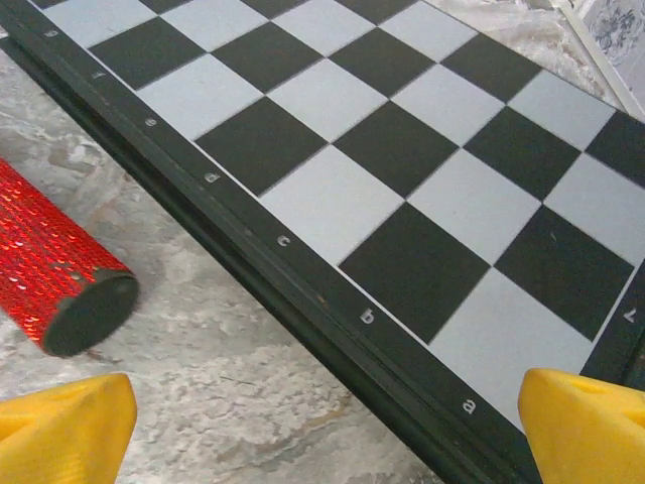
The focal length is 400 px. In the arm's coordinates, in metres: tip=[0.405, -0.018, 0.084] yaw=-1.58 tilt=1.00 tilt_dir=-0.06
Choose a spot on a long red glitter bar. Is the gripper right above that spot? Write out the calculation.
Long red glitter bar: at (68, 292)
Spot straight below the gripper: (316, 427)
Offset right in the image ≈ -0.082 m
Offset up in the image ≈ 0.035 m
Image right, in the arm's axes = (cos(yaw), sin(yaw)) = (cos(-1.58), sin(-1.58)) = (-0.009, -1.000)
Image up, in the arm's axes = (-sin(yaw), cos(yaw)) = (1.000, -0.009)
Move = offset right · image right + offset up · image up = -0.082 · (-0.009, -1.000) + 0.035 · (1.000, -0.009) = (0.036, 0.082) m
Target = tip + move = (0.405, -0.018) + (0.036, 0.082) = (0.441, 0.064) m
Length of the move = √(0.036² + 0.082²) = 0.090 m
Lined up (within 0.02 m)? 0.090 ≥ 0.02, so no
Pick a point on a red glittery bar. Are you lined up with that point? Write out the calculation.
Red glittery bar: at (50, 259)
Spot straight below the gripper: (316, 427)
Offset right in the image ≈ -0.091 m
Offset up in the image ≈ 0.048 m
Image right, in the arm's axes = (cos(yaw), sin(yaw)) = (cos(-1.58), sin(-1.58)) = (-0.009, -1.000)
Image up, in the arm's axes = (-sin(yaw), cos(yaw)) = (1.000, -0.009)
Move = offset right · image right + offset up · image up = -0.091 · (-0.009, -1.000) + 0.048 · (1.000, -0.009) = (0.049, 0.091) m
Target = tip + move = (0.405, -0.018) + (0.049, 0.091) = (0.454, 0.073) m
Length of the move = √(0.049² + 0.091²) = 0.103 m
Lined up (within 0.02 m)? 0.103 ≥ 0.02, so no
